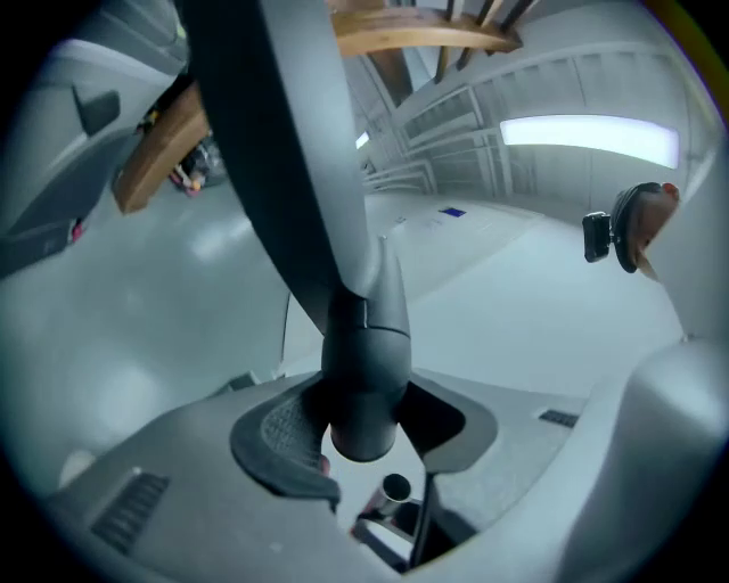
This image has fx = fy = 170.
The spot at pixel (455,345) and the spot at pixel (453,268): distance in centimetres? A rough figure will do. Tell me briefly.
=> Straight line: 51 centimeters.
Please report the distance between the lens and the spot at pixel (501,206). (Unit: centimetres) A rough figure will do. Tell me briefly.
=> 123 centimeters from the camera.
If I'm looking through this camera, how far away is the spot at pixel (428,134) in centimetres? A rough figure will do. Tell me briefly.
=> Close to 169 centimeters.
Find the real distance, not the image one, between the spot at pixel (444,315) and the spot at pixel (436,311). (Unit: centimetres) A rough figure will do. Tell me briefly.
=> Best guess: 5 centimeters.
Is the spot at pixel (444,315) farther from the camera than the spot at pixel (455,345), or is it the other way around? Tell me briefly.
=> Probably the spot at pixel (444,315).
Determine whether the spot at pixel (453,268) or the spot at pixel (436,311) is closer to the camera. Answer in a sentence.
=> That would be the spot at pixel (436,311).
